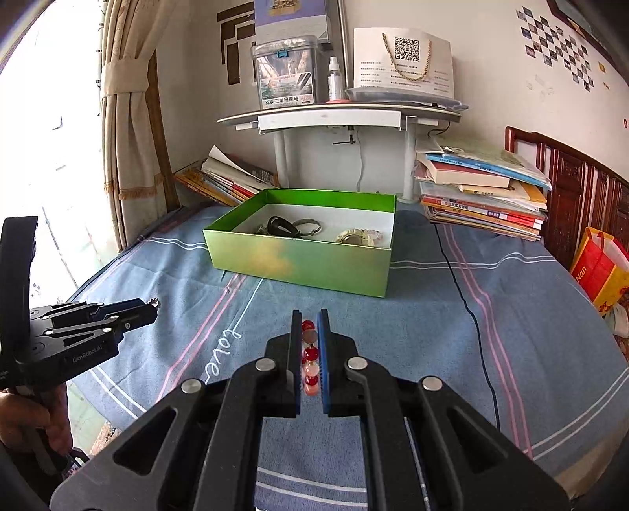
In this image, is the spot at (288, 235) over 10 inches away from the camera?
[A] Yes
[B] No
A
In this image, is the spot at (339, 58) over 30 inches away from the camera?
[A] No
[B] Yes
A
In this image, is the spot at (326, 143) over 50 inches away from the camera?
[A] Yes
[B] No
B
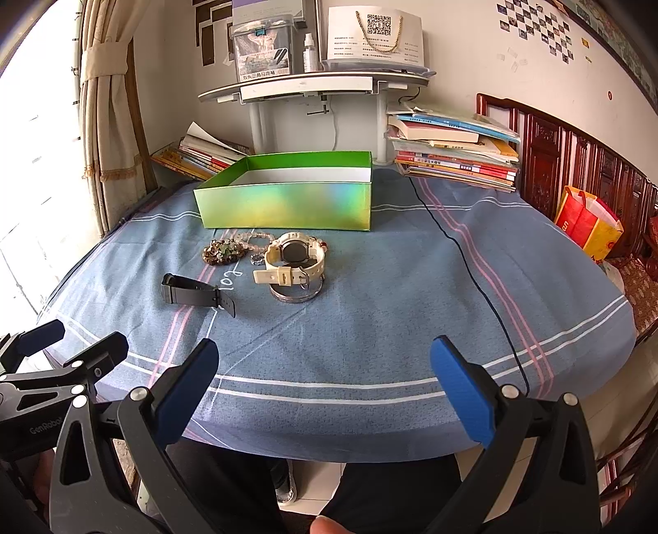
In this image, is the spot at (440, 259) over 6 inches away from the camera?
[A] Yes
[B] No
A
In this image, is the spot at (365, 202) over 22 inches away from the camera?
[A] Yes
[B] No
B
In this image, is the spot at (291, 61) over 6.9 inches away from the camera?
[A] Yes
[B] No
A
